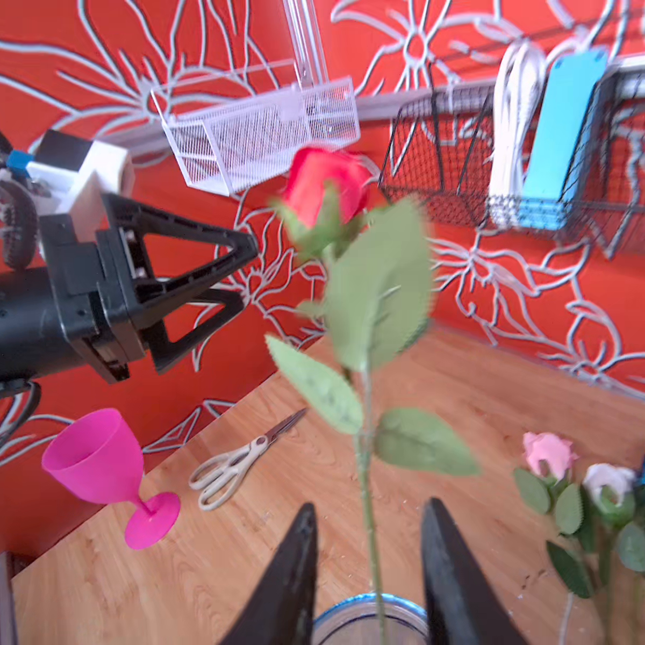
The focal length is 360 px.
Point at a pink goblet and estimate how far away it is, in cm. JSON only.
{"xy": [97, 457], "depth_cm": 40.2}
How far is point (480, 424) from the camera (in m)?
0.53
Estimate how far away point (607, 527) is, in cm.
37.3
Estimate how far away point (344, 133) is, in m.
0.58
